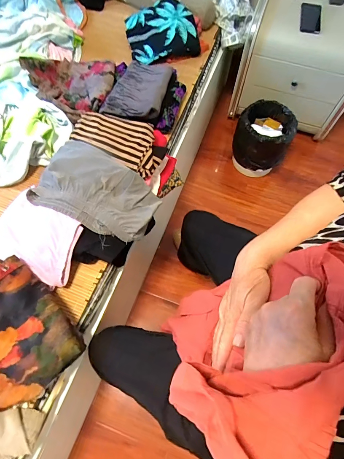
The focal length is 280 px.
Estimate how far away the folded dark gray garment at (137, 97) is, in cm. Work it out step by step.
Edge pixels: (163, 63), (139, 121)
True size ~ 19.6 cm
Size in the image = sqrt((163 - 139)**2 + (121 - 63)**2) = 63 px
Depth = focal length * true size / size in the image = 280 * 19.6 / 63 = 87.1 cm
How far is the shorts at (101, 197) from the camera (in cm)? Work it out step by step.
Edge pixels: (46, 167), (151, 219)
True size ~ 28.4 cm
Size in the image = sqrt((151 - 46)**2 + (219 - 167)**2) = 117 px
Depth = focal length * true size / size in the image = 280 * 28.4 / 117 = 68.0 cm
